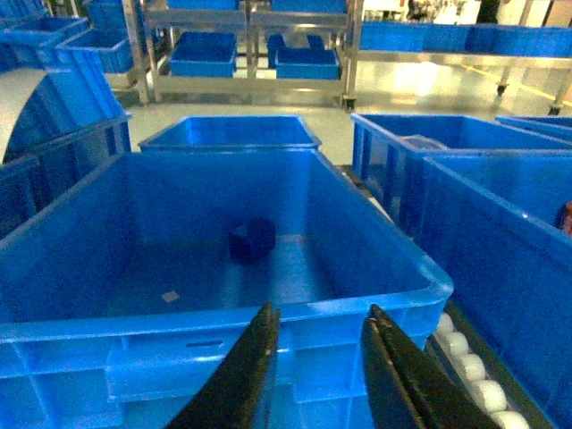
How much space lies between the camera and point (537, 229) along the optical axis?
331 mm

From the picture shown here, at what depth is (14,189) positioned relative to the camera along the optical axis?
0.506 m

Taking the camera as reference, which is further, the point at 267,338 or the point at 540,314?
the point at 540,314

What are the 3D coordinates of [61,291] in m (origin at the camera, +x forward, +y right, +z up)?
(0.338, -0.218, -0.064)

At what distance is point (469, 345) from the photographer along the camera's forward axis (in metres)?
0.440

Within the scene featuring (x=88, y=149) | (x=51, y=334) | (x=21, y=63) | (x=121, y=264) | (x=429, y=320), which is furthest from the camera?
(x=88, y=149)

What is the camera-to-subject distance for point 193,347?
0.655 ft

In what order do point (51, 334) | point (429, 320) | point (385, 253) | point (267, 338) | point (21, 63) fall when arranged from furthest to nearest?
point (21, 63)
point (385, 253)
point (429, 320)
point (51, 334)
point (267, 338)

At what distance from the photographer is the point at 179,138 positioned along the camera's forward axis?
849 mm

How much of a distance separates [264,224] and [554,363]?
41.5cm

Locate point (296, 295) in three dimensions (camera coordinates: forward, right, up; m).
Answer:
(0.495, 0.004, -0.099)

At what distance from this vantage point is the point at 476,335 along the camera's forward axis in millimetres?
437

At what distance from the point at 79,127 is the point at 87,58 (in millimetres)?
227

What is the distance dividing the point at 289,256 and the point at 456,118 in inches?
29.09

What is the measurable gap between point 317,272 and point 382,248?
230mm

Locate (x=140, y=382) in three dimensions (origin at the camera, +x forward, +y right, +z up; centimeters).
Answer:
(19.4, -8.2, -8.6)

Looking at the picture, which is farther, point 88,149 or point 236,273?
point 88,149

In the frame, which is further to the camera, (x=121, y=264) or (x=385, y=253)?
(x=121, y=264)

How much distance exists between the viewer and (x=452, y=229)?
0.494m

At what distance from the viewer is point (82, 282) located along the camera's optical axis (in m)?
0.386

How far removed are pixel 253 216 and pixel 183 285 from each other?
17.6 centimetres

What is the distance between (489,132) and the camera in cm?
92.4

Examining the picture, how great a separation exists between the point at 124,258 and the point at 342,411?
1.310ft
